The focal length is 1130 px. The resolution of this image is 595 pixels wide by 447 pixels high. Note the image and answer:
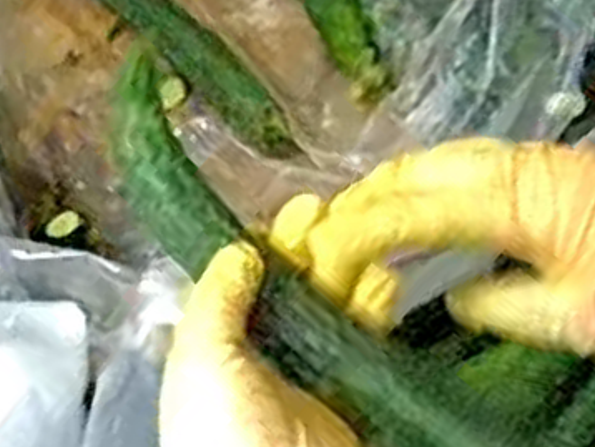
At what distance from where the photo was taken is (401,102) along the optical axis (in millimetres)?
758

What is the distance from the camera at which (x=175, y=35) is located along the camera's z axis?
2.607 ft

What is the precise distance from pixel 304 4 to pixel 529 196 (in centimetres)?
43.6

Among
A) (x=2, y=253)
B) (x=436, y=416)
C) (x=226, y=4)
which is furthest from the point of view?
(x=226, y=4)

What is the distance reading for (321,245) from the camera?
1.487 feet

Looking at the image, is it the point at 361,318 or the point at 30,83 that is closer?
the point at 361,318

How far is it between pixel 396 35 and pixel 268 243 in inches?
13.99

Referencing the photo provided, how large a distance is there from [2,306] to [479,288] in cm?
38.3

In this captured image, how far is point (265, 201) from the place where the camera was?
759 mm

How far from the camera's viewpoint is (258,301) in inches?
17.06

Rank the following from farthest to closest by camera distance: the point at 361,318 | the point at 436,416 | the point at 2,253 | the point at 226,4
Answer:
the point at 226,4
the point at 2,253
the point at 361,318
the point at 436,416

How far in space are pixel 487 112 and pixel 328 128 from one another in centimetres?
11.2

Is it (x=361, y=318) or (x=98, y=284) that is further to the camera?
(x=98, y=284)

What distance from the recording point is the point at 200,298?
1.385ft

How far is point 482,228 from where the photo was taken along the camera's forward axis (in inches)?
16.50

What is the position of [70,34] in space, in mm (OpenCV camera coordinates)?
(-166, -139, 819)

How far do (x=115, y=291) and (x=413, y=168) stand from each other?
1.157 ft

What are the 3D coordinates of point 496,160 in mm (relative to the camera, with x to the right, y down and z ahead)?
(75, -24, 435)

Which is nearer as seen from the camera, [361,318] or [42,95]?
[361,318]

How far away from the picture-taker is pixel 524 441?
40.9 cm

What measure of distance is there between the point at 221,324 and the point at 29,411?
0.837 feet

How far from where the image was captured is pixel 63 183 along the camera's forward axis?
2.737 ft

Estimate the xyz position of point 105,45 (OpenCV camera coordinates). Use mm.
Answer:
(-139, -130, 814)
